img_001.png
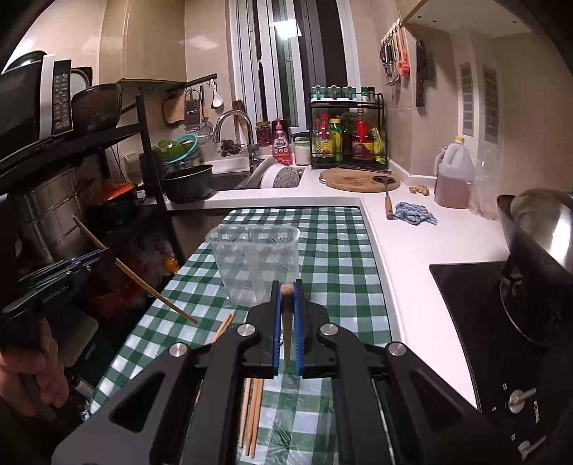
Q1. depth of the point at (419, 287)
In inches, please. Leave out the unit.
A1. 13.1

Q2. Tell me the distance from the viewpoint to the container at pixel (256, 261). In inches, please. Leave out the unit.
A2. 13.8

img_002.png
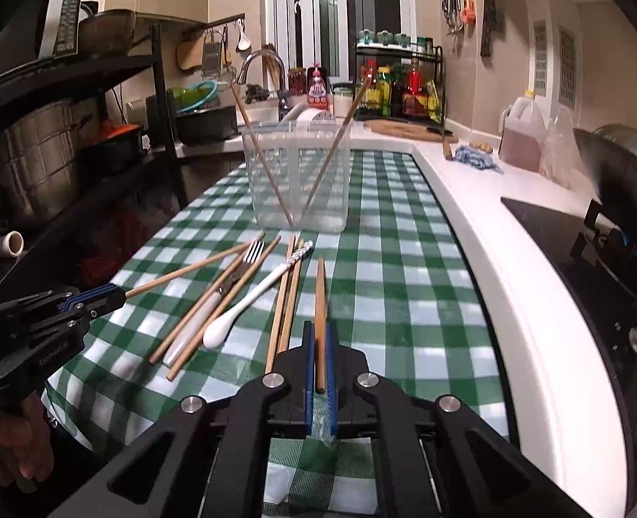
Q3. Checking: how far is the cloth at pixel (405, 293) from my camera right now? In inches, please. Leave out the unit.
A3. 10.8

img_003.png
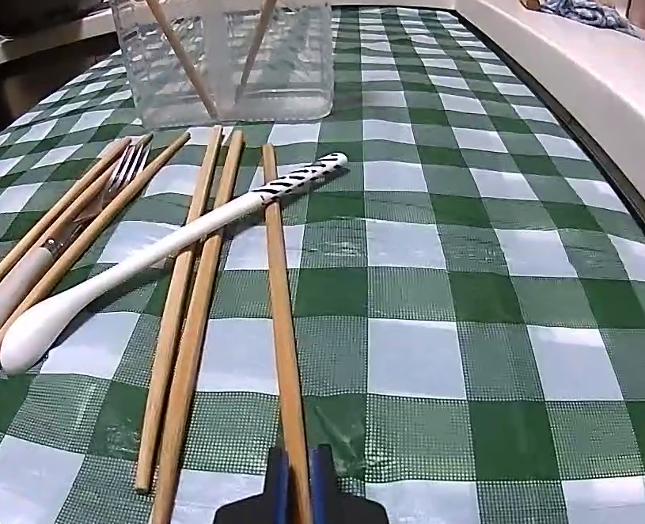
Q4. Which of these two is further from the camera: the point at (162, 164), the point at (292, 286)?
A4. point at (162, 164)

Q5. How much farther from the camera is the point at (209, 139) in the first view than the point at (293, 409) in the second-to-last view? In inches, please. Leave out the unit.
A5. 46.4

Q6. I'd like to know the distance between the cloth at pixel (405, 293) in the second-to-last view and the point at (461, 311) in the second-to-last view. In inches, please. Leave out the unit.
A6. 2.6

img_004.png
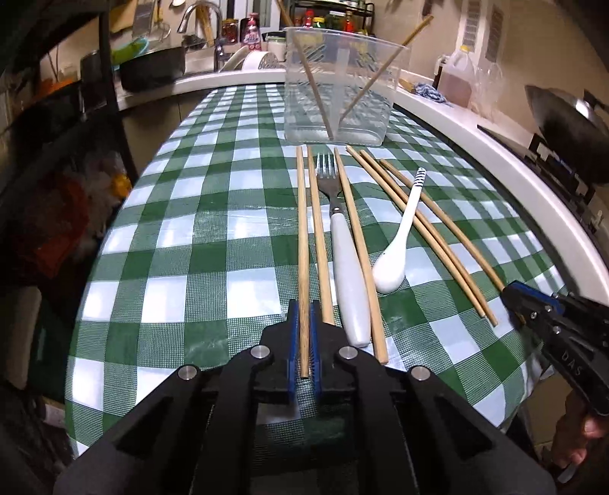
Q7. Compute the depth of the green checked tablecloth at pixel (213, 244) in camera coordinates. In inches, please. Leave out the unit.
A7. 6.1

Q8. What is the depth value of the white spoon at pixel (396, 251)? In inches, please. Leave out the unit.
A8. 5.9

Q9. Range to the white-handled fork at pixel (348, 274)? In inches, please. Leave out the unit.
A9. 5.4

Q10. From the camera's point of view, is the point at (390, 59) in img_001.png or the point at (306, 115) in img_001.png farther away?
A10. point at (306, 115) in img_001.png

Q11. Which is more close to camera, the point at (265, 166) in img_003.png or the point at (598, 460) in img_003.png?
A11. point at (598, 460) in img_003.png

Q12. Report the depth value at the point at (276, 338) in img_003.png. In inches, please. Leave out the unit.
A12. 6.3

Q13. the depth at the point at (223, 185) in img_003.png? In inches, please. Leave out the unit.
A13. 9.5

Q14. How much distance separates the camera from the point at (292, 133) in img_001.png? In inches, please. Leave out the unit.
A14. 49.9

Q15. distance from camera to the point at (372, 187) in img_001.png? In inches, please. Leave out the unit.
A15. 29.7

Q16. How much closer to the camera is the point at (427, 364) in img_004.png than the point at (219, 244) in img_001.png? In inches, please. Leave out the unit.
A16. 9.5

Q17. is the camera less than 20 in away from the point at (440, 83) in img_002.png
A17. No.

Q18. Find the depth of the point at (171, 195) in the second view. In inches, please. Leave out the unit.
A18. 34.9

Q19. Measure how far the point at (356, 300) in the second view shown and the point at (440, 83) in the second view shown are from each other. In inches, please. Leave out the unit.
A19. 44.0

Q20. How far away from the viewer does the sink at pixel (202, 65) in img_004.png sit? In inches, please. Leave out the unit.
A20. 32.1

